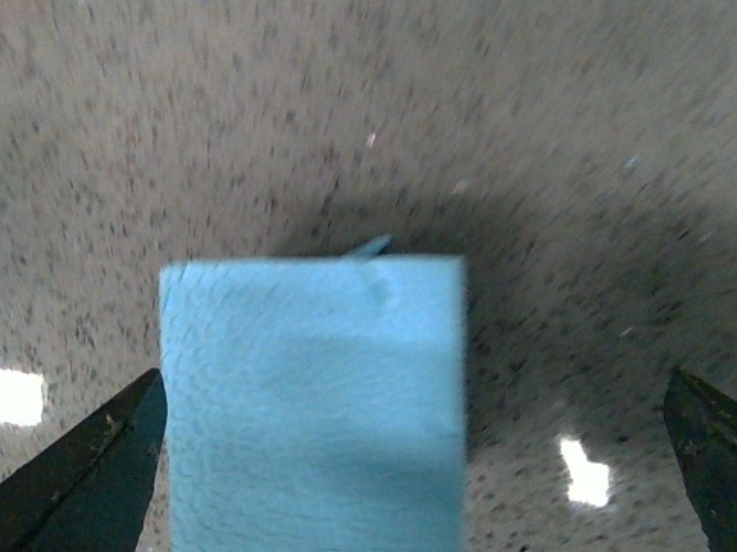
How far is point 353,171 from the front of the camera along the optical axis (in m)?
0.176

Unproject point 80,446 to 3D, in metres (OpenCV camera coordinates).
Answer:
(-0.038, 0.022, 0.079)

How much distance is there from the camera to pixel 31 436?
0.194 m

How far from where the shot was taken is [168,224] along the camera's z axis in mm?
186

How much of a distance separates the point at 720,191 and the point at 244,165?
13.2 centimetres

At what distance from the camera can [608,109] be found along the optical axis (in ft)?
0.537

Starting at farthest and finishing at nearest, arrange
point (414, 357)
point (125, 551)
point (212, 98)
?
1. point (212, 98)
2. point (414, 357)
3. point (125, 551)

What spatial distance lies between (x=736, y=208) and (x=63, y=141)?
0.654ft

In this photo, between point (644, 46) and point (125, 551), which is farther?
point (644, 46)

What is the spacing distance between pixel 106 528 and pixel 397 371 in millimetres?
52

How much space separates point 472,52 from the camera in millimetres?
170

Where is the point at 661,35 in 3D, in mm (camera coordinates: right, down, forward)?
(79, -65, 161)

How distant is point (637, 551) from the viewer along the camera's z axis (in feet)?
0.535

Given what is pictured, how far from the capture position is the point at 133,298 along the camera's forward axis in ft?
0.618

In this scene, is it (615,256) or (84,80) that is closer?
(615,256)

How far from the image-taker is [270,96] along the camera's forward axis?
180mm

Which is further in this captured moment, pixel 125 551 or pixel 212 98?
pixel 212 98

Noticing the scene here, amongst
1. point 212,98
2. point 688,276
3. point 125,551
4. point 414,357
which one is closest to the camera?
point 125,551

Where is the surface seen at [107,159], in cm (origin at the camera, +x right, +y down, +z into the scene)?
(-8.3, -3.7, 19.0)

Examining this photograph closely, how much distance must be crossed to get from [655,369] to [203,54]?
0.159m

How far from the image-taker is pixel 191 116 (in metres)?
0.185

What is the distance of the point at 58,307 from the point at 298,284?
11.6cm

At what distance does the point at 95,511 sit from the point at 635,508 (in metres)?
0.139
